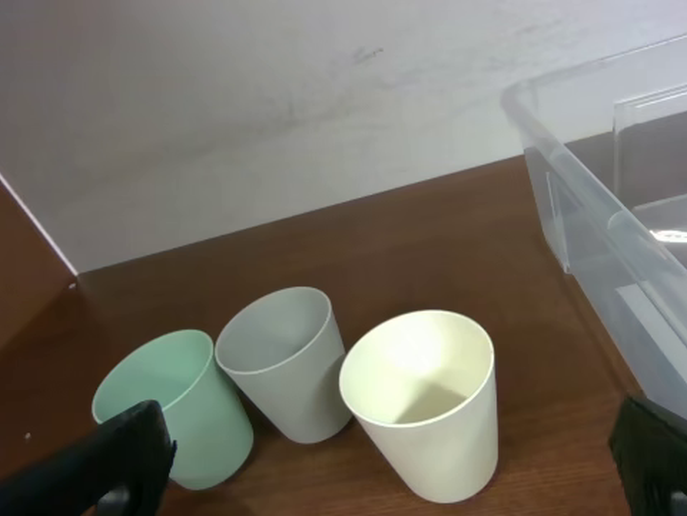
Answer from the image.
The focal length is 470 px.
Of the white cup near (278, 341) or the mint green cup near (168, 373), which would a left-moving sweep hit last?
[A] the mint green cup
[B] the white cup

A

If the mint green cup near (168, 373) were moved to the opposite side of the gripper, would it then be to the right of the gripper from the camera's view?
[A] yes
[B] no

A

